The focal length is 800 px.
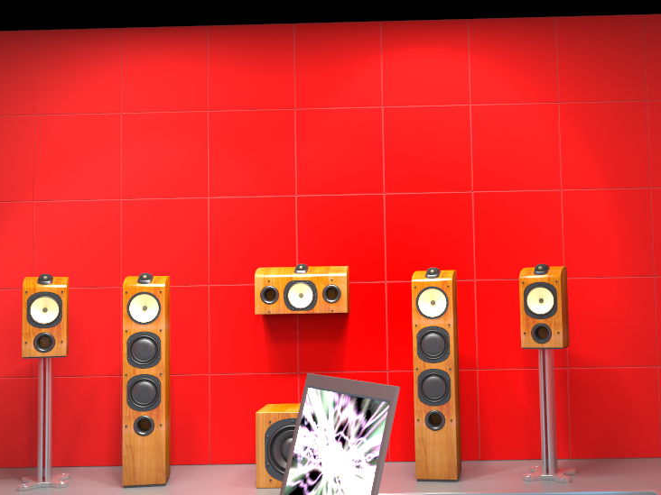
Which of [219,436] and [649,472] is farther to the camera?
[219,436]

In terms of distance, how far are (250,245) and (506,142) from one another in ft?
5.12

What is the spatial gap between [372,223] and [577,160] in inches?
47.7

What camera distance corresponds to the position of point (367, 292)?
14.7 feet

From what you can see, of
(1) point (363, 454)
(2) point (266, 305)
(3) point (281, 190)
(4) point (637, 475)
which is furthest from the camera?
(3) point (281, 190)

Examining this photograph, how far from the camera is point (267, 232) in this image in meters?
4.56

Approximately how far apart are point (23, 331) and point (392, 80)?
2.37 metres

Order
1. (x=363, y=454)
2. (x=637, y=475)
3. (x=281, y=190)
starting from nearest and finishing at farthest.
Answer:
(x=363, y=454) < (x=637, y=475) < (x=281, y=190)

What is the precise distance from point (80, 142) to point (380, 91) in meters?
1.74

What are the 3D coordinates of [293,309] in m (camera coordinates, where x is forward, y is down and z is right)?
(4.28, 0.33, -0.20)

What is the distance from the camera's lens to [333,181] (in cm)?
455

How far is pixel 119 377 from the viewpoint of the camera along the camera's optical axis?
4.56 meters

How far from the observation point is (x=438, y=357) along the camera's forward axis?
390cm

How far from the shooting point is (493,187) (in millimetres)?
4480

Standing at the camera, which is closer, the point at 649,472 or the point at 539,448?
the point at 649,472

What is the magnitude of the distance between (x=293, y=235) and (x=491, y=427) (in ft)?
5.05

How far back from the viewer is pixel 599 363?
14.3 feet

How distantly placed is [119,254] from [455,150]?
199cm

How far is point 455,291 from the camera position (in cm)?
406

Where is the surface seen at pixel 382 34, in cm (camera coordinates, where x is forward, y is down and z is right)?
(460, -122, 30)

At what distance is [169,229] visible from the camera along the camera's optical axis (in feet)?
15.1

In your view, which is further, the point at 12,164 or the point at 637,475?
the point at 12,164

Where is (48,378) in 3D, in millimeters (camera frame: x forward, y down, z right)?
(4086, 655, -1406)
